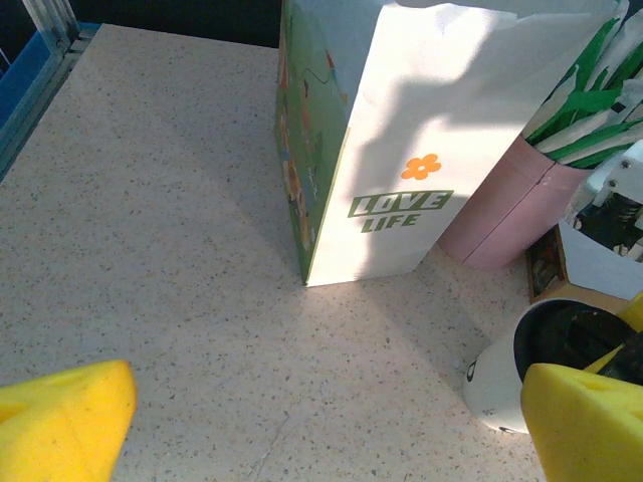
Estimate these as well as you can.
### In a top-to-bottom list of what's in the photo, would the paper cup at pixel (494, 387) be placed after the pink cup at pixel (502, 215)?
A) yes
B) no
A) yes

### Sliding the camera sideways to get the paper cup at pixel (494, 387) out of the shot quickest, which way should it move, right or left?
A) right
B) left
B) left

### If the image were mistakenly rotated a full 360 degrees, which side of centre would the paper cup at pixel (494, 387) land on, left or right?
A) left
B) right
B) right

